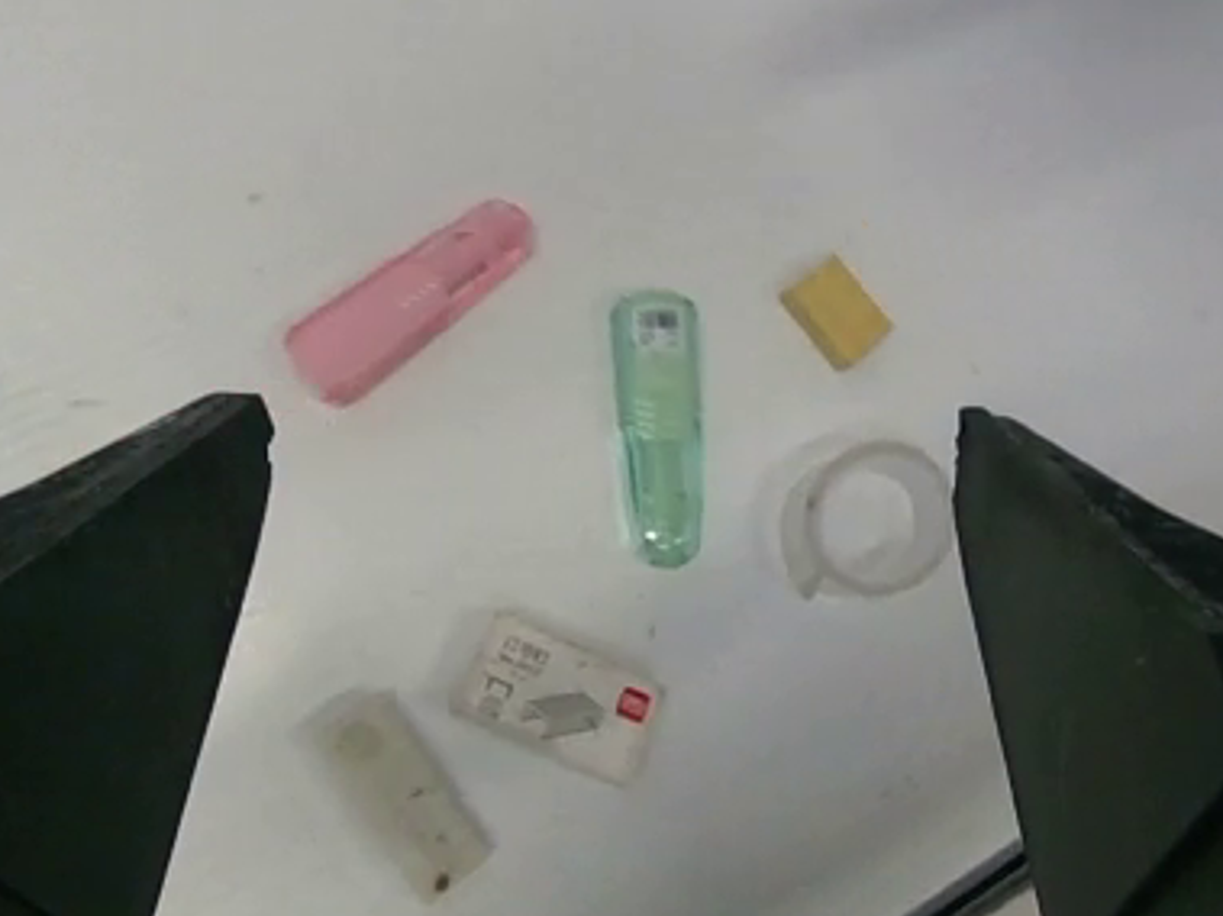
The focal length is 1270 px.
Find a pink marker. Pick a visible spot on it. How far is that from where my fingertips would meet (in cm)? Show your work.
Where the fingertips would meet: pixel (603, 434), depth ≈ 14.9 cm
Pink marker: pixel (414, 295), depth ≈ 37.9 cm
Ahead = object depth − fingertip depth = 37.9 − 14.9 = 23.0 cm
Right of the fingertips ≈ -6.6 cm
Down from the fingertips ≈ -1.6 cm
Total distance = √(ahead² + right² + down²) = √(23.0² + (-6.6)² + (-1.6)²) = 24.0 cm
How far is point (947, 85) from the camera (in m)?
0.467
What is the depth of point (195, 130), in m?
0.386
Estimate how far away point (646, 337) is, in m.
0.397
